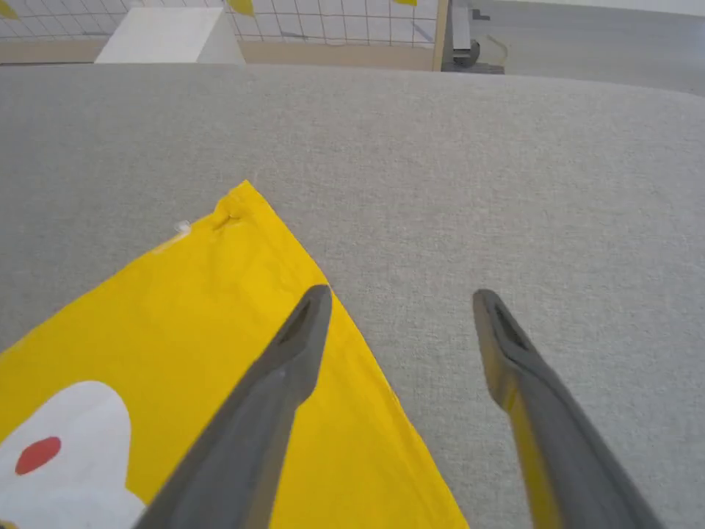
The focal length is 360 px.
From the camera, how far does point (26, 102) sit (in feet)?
1.20

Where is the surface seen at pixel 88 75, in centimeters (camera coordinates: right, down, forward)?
(-26.4, -19.0, 37.8)

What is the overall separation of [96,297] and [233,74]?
237mm

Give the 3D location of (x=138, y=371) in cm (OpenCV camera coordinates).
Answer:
(-12.7, 6.4, 22.7)

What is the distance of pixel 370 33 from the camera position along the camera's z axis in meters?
0.78

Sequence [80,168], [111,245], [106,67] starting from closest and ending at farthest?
[111,245] → [80,168] → [106,67]

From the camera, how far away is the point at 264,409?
7.0 centimetres

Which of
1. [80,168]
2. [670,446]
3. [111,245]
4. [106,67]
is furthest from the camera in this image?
[106,67]

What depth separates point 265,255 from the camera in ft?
0.83

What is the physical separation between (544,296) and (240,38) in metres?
0.91

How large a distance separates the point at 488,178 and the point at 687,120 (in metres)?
0.21

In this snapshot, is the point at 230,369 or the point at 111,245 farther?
the point at 111,245

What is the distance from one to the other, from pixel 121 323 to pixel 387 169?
210 millimetres

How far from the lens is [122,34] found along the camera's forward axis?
781mm

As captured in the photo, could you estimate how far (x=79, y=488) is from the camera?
7.92 inches

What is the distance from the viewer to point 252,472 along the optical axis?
0.200ft

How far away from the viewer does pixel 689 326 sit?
21.3 cm

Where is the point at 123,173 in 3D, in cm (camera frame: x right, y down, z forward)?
(-18.1, -7.2, 30.2)

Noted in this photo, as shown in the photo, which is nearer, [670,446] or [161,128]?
[670,446]

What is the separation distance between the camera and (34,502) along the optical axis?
0.20 metres

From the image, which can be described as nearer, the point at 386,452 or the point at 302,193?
the point at 386,452

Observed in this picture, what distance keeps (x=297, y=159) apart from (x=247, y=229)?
0.239 feet

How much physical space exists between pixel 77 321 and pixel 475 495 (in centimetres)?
26.4
